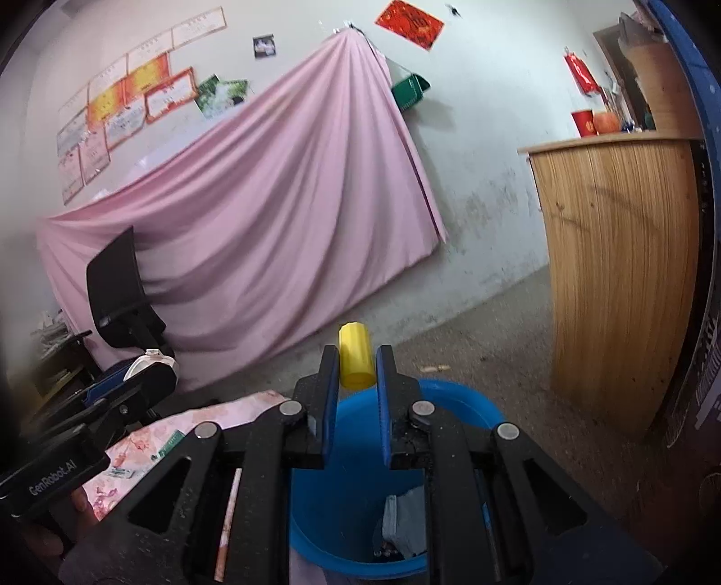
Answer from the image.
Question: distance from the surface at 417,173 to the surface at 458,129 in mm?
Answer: 402

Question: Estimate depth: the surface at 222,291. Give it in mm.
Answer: 1044

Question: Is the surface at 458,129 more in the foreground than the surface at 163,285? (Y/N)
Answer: N.

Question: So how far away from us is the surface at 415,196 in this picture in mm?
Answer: 1102

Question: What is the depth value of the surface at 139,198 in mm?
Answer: 861

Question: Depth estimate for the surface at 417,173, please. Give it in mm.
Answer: 1090

